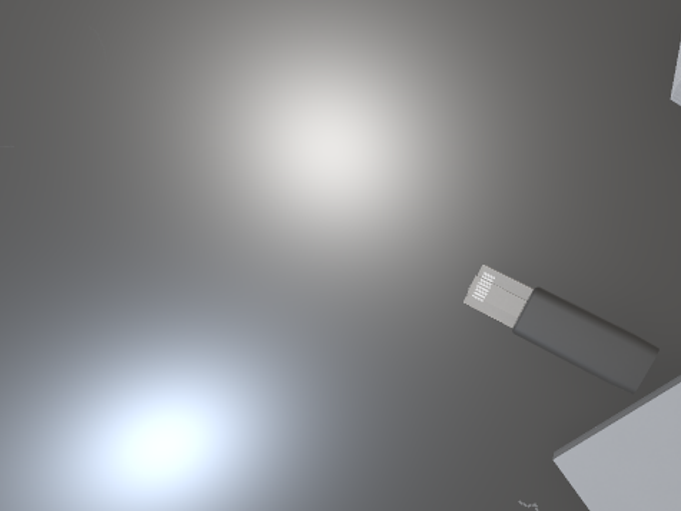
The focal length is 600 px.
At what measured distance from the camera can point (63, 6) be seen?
23.0cm

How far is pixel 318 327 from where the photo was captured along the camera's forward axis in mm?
188

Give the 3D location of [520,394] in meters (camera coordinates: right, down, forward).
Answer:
(0.050, 0.039, 0.165)

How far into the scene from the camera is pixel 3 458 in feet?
0.770

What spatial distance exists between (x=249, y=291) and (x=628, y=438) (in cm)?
11.9

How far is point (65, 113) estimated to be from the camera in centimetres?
22.8

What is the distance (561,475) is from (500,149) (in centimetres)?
9.2

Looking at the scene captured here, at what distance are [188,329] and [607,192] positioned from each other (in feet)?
0.453

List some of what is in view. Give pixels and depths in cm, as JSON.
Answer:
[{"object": "plug", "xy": [564, 329], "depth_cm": 15.1}]

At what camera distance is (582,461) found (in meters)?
0.152

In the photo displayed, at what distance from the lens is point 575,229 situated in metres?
0.162

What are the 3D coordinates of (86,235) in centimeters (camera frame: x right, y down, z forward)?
(-9.3, -0.7, 22.3)

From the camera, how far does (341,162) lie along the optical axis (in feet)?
0.615

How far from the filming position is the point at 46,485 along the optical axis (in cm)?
22.7

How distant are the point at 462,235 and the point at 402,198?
2.1 cm
